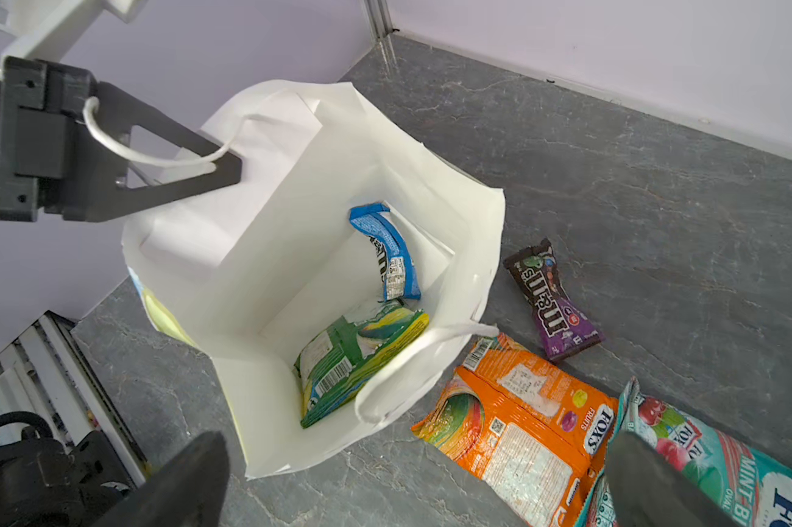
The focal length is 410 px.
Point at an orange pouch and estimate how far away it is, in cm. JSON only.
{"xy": [521, 423], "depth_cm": 36.7}
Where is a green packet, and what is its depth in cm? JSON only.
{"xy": [362, 339], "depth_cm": 38.0}
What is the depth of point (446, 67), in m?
0.733
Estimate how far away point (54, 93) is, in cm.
17.8
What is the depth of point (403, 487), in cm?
38.9
